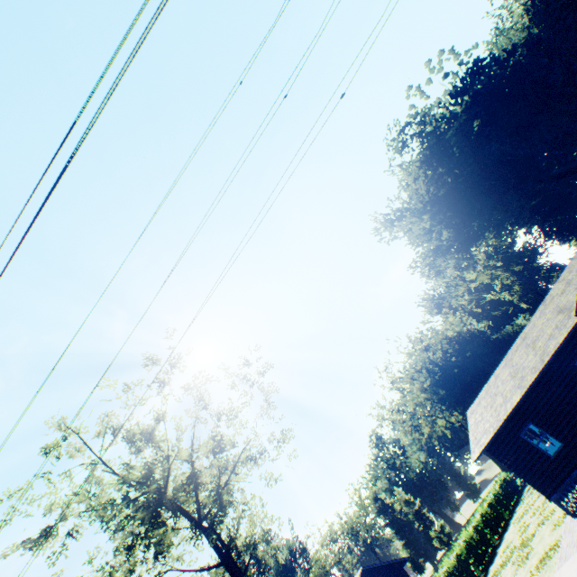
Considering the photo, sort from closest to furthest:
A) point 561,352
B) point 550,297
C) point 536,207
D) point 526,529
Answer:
point 561,352 → point 550,297 → point 526,529 → point 536,207

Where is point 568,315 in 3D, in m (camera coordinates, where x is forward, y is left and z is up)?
(15.60, -15.14, -1.44)

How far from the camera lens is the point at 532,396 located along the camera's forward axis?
54.0ft

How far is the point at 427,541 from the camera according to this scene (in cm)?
6975

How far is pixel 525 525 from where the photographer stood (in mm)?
22984

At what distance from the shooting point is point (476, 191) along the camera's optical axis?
3716 centimetres

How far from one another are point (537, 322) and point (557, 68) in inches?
1309

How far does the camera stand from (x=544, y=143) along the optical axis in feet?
125

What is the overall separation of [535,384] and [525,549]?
11771 millimetres

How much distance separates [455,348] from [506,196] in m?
21.1

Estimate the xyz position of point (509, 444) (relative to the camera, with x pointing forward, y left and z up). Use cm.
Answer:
(1702, -1305, -923)

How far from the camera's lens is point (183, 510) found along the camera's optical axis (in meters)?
18.5

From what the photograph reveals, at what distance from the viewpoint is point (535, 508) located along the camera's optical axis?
2362 cm

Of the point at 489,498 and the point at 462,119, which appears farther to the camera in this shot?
the point at 489,498

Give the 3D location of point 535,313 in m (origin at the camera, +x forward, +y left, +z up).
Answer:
(20.30, -17.41, -1.74)

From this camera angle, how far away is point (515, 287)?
3978 centimetres

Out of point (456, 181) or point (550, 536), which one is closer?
point (550, 536)

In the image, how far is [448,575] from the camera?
76.9 ft

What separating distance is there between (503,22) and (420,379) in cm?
5549

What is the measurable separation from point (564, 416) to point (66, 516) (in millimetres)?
29581

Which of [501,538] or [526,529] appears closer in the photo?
[526,529]

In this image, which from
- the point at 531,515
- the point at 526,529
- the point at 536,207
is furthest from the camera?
the point at 536,207

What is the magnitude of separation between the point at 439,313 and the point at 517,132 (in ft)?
130
